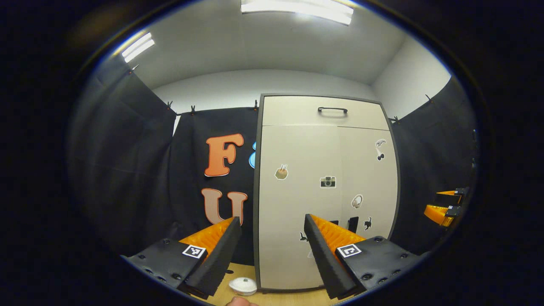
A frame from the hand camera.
Is the spot at pixel <319, 202> nearer to the point the photo was taken from than the spot at pixel <355, 83>? (yes/no)
Yes.
Determine whether the spot at pixel <294, 96> is positioned farther from the camera than the spot at pixel <186, 168>. (yes/no)
No.
Point to a pale shoe cabinet, then give the depth in cm.
<297, 204>, 35.4 cm
